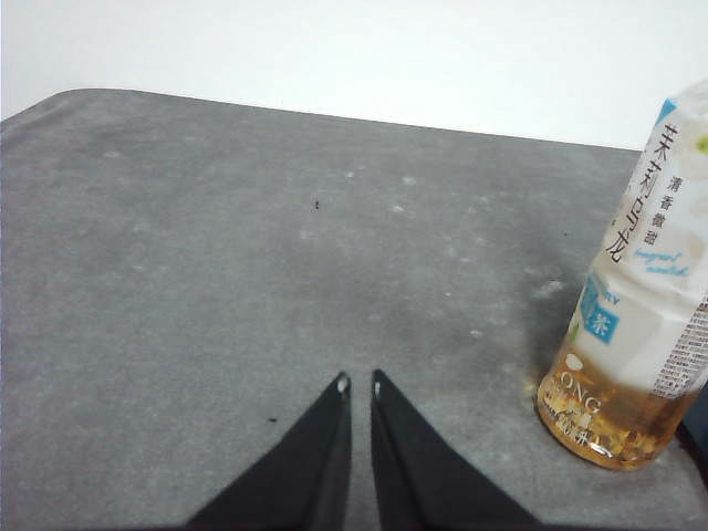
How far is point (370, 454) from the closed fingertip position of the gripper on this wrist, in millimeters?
138

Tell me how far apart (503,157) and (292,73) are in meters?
0.293

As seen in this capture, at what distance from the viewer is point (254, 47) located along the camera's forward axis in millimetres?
641

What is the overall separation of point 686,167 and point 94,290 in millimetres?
329

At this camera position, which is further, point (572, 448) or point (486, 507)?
point (572, 448)

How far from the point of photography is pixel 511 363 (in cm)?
31.3

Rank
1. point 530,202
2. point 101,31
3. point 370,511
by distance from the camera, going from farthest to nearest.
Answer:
point 101,31
point 530,202
point 370,511

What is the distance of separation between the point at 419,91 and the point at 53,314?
523mm

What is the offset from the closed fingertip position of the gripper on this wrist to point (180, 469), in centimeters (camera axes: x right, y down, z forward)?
(-8.3, 6.2, 10.4)

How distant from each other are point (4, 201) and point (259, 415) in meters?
0.300

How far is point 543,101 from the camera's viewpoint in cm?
67.9

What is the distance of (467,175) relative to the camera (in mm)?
565

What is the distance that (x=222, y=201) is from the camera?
17.49 inches

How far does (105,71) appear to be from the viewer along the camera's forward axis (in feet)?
2.157

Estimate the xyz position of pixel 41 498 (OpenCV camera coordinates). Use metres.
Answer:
(-0.134, 0.097, 0.209)

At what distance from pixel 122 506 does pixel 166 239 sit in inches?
8.48

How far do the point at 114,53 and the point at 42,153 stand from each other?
0.759 ft

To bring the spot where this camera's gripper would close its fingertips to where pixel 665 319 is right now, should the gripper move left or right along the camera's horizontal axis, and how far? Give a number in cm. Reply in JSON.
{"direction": "right", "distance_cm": 12.6}

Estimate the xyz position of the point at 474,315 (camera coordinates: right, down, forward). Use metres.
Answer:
(0.077, 0.034, 0.349)

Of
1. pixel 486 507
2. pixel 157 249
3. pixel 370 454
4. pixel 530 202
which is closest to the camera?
pixel 486 507

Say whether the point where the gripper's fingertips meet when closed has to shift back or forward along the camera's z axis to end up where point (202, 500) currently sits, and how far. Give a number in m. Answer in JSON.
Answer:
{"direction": "forward", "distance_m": 0.094}

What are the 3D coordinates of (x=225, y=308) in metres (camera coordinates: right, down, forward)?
(-0.089, 0.027, 0.324)

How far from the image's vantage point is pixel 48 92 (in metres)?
0.672

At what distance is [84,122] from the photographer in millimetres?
562

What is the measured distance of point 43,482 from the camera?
0.215 meters

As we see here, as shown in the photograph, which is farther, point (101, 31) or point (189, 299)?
point (101, 31)
